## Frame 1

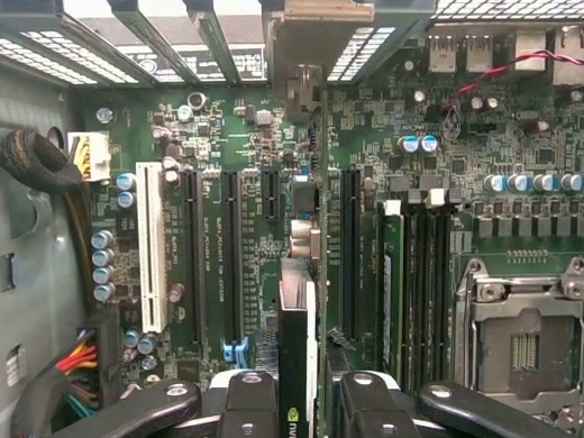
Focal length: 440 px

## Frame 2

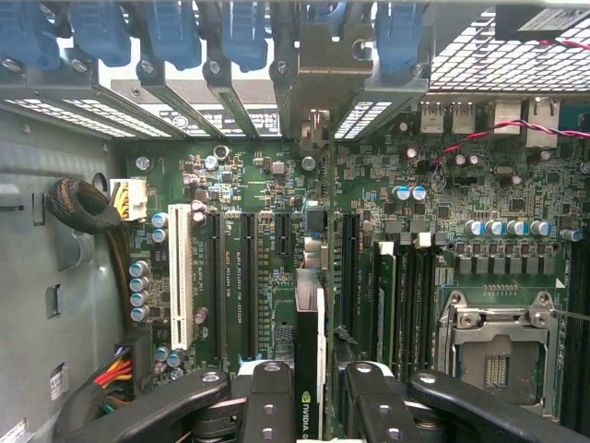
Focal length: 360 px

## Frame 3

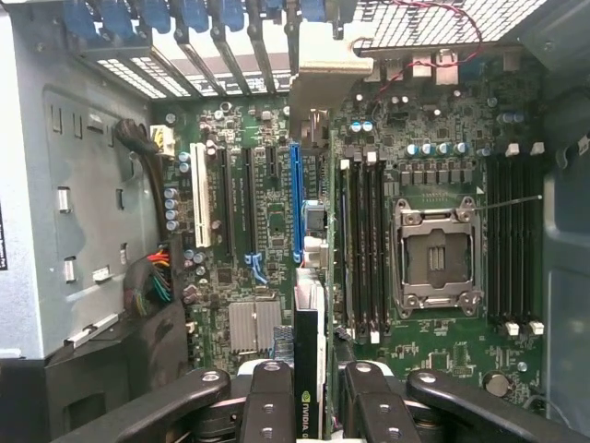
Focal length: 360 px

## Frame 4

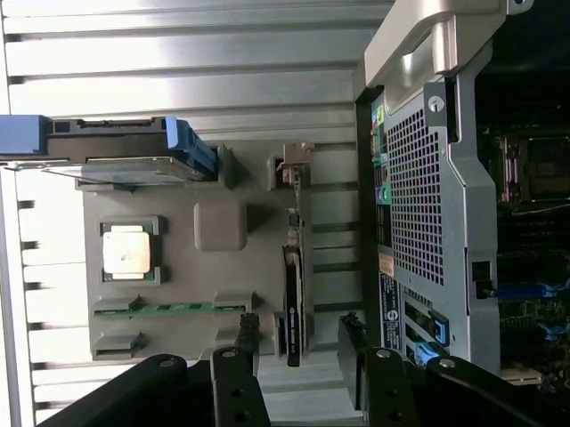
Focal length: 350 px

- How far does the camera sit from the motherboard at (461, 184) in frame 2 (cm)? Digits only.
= 21.9
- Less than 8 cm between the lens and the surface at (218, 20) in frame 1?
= No.
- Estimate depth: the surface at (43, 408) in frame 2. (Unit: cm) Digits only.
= 15.9
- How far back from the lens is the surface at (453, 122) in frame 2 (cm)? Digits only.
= 20.3
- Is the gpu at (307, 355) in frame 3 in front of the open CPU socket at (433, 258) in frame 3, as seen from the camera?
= Yes.
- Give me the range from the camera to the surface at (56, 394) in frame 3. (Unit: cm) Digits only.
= 17.6
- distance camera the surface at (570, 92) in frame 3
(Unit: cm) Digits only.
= 26.6
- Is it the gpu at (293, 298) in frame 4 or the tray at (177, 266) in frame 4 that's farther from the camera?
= tray
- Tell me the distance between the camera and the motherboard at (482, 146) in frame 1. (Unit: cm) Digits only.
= 23.1
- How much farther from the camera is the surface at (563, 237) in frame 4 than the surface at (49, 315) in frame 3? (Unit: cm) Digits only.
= 15.3
